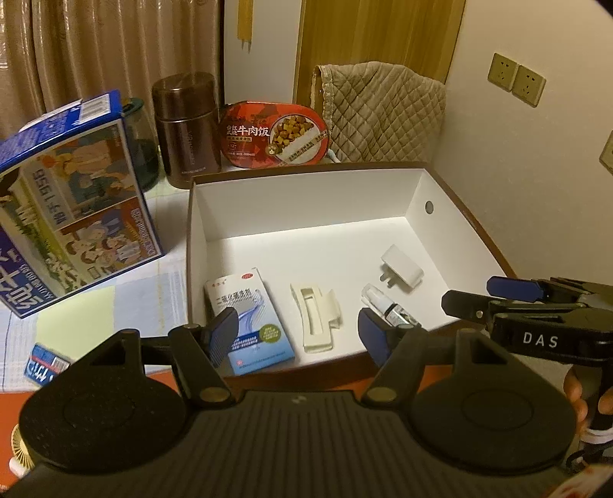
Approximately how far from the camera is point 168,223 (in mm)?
428

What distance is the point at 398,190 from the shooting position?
42.6cm

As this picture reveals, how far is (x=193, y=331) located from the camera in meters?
0.099

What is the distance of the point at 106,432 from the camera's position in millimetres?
40

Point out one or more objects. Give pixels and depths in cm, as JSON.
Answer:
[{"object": "flask", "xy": [187, 128], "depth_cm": 41.6}]

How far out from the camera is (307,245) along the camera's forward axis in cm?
42.0

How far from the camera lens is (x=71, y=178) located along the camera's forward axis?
0.224 metres

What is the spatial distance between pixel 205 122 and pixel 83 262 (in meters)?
0.291

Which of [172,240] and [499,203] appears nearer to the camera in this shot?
[172,240]

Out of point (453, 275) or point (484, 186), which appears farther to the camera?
point (484, 186)

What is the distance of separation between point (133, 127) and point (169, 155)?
85mm

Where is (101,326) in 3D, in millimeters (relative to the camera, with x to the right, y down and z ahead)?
(-257, 108, 297)

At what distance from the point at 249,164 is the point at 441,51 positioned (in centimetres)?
64.5

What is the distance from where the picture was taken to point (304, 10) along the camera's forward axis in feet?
1.417

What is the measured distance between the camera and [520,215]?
620 mm

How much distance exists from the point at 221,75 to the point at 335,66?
34.50 inches

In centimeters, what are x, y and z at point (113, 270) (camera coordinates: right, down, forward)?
(-26.0, 3.8, 33.9)

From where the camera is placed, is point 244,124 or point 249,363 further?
point 244,124
